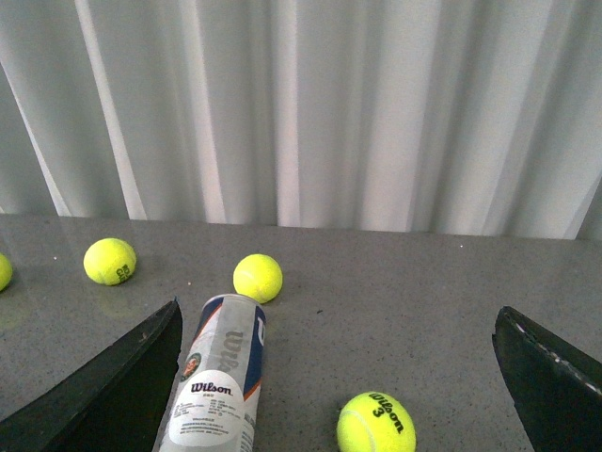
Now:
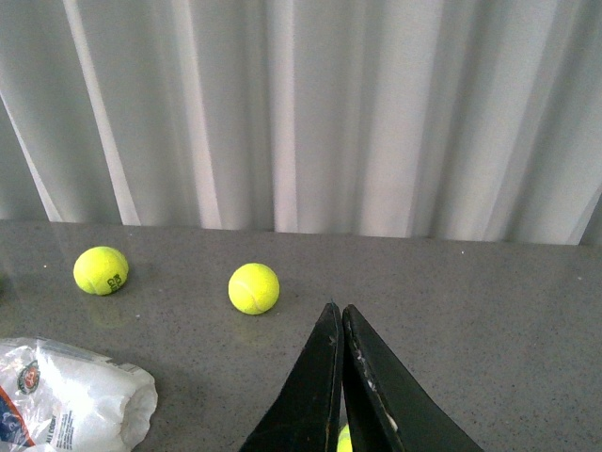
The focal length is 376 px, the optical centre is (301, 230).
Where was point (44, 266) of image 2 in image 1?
[54, 257]
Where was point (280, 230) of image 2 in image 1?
[283, 224]
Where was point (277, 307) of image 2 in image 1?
[281, 297]
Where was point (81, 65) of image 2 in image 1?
[91, 63]
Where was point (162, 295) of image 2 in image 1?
[168, 285]
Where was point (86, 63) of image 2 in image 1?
[95, 61]
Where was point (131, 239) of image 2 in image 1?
[137, 233]
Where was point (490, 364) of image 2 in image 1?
[486, 351]
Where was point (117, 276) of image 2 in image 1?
[125, 266]
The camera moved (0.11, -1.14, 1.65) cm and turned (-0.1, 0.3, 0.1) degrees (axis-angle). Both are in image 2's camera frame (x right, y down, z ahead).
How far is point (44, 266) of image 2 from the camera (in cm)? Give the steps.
In image 1: (54, 257)
Lens distortion: small
Without the rotation = (54, 257) rotated by (0.1, -0.3, -0.1) degrees = (51, 257)
Shift in y = 257 − 266 = -9 px, too small to triangulate
Depth by eye ≈ 59.7 cm
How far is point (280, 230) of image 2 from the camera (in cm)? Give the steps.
In image 1: (283, 224)
Lens distortion: small
Without the rotation = (283, 224) rotated by (0.1, -0.3, -0.1) degrees = (281, 223)
Shift in y = 223 − 230 = -7 px, too small to triangulate
Depth by eye ≈ 69.9 cm
